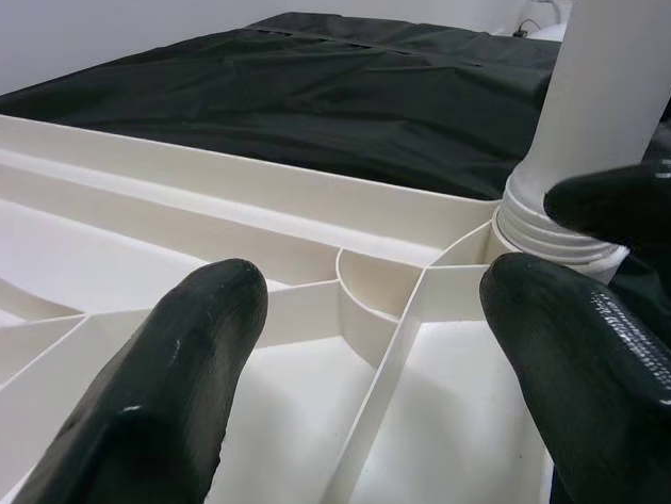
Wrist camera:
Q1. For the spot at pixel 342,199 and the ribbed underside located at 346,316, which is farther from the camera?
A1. spot at pixel 342,199

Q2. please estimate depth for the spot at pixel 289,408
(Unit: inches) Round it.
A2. 6

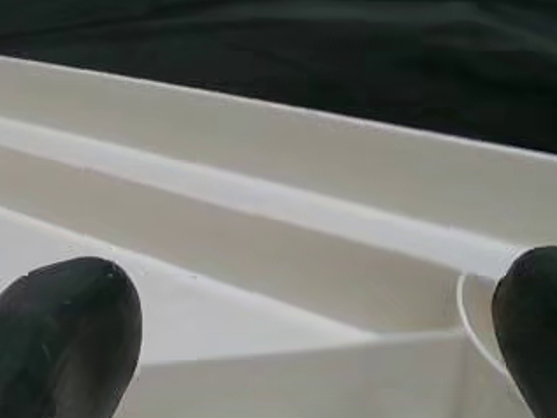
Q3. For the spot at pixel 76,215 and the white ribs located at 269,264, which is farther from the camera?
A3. spot at pixel 76,215

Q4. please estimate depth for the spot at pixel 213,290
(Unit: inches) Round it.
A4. 8

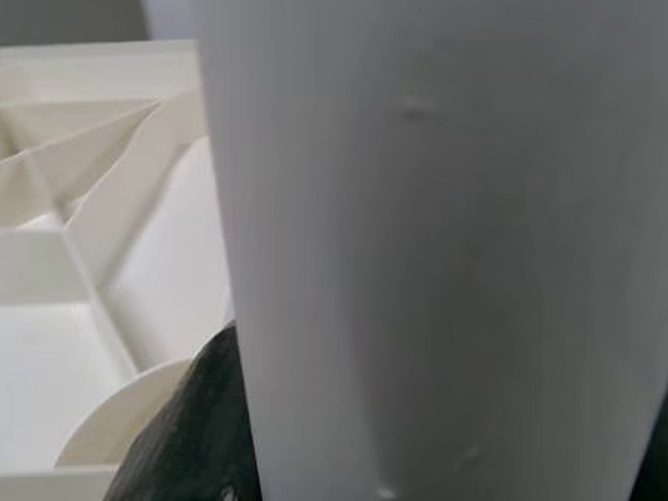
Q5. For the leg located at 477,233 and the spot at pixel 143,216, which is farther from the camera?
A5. spot at pixel 143,216

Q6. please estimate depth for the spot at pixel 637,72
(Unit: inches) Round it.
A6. 2

